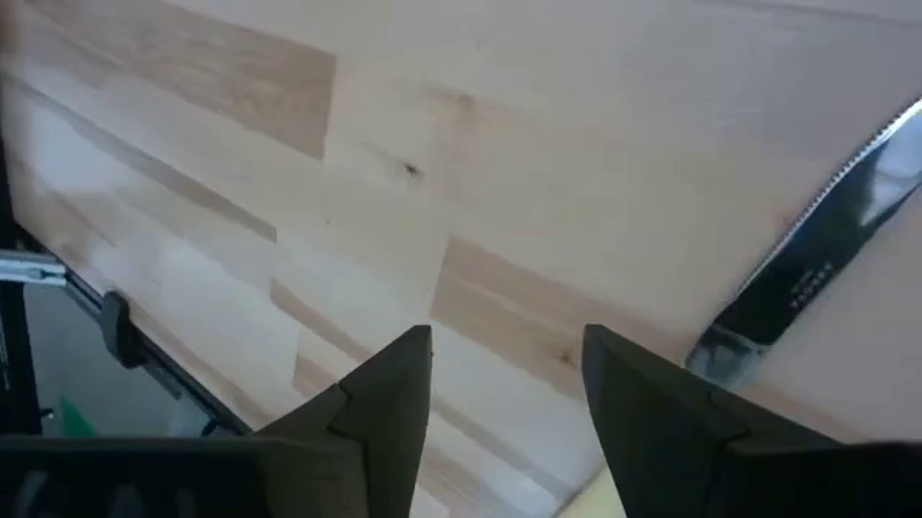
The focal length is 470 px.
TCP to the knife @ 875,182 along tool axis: 1.9 centimeters
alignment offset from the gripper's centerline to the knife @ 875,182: right by 9.1 centimeters / up by 3.4 centimeters
